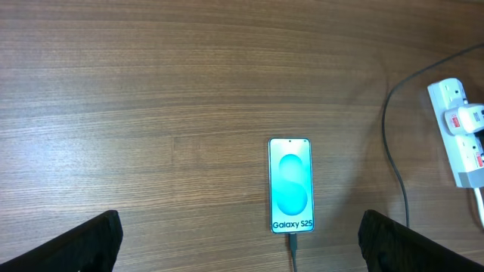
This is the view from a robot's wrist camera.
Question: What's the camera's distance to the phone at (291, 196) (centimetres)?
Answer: 38.1 cm.

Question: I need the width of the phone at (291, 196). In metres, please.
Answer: 0.070 m.

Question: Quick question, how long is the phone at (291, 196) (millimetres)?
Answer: 144 mm.

